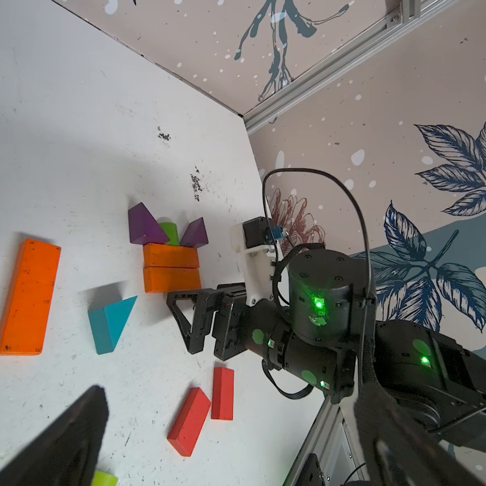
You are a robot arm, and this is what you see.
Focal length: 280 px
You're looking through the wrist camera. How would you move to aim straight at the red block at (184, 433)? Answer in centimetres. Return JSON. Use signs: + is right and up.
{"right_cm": -5.2, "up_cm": -23.4}

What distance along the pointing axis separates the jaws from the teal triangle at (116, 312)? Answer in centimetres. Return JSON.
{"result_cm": 14.9}

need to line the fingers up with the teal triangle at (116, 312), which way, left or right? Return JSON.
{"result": "left"}

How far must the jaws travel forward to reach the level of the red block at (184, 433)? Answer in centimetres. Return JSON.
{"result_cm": 12.2}

